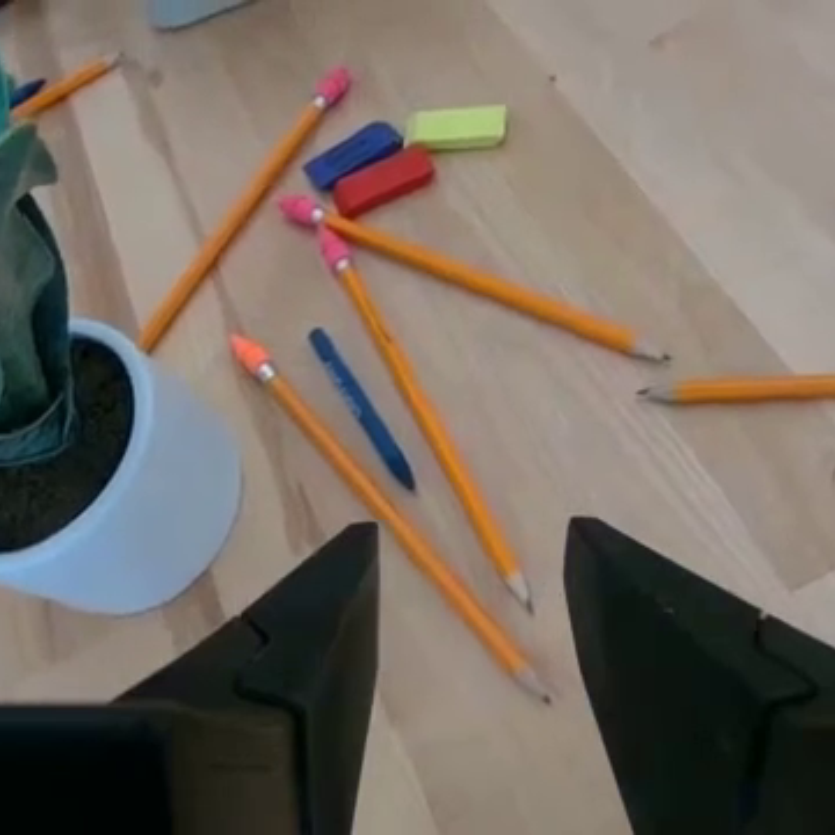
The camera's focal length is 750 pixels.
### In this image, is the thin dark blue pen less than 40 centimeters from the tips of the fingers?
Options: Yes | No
Yes

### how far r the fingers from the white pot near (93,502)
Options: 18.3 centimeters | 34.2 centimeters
18.3 centimeters

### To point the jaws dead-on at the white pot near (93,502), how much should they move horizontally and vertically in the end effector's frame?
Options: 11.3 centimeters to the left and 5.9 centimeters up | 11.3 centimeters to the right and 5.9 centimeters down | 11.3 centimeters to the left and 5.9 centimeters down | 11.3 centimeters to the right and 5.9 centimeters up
11.3 centimeters to the left and 5.9 centimeters down

